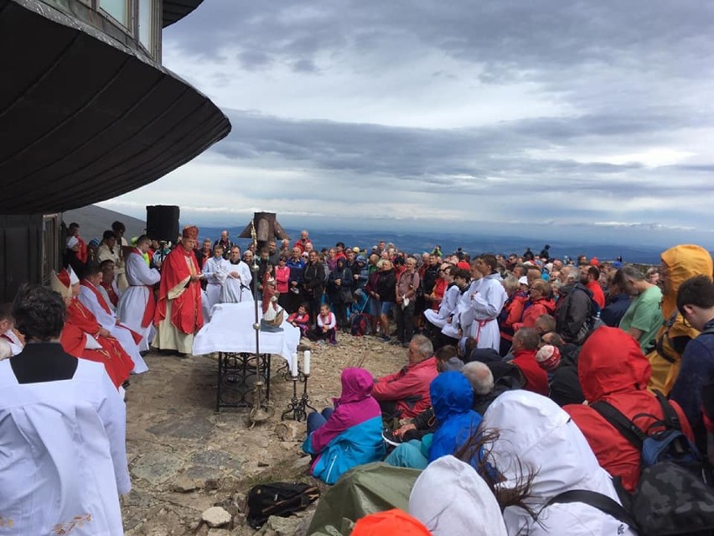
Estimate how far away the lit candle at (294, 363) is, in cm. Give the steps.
Edge pixels: (294, 352), (294, 377)
Actual size: about 30.4 cm
Apparent size = 377 - 352 = 25 px
Focal length: about 530 px
Depth = focal length * actual size / apparent size = 530 * 30.4 / 25 = 644.5 cm
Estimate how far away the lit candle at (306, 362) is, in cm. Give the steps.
Edge pixels: (307, 349), (306, 375)
Actual size: about 30.4 cm
Apparent size = sqrt((307 - 306)^2 + (375 - 349)^2) = 26 px
Depth = focal length * actual size / apparent size = 530 * 30.4 / 26 = 619.7 cm
